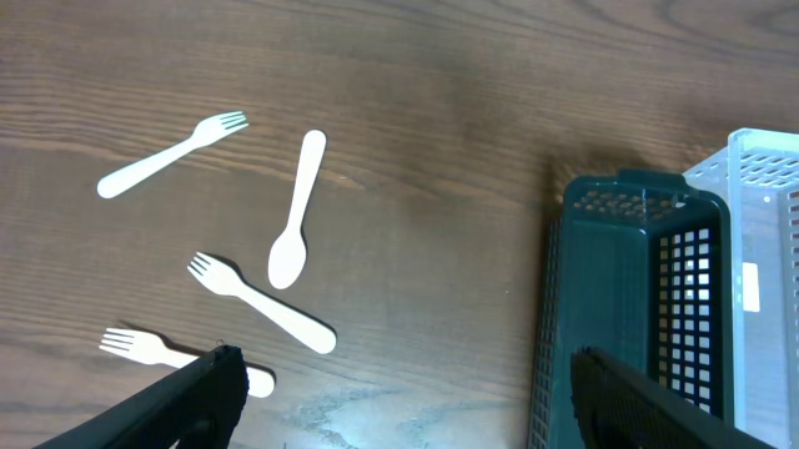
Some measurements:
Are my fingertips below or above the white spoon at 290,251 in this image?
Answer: below
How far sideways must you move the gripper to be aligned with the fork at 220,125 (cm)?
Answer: 18.7cm left
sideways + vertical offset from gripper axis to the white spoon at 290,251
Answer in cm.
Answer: 10.8cm left and 12.2cm down
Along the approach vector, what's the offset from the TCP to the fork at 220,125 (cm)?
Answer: around 34.7cm
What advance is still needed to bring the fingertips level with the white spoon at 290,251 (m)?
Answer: around 0.268m
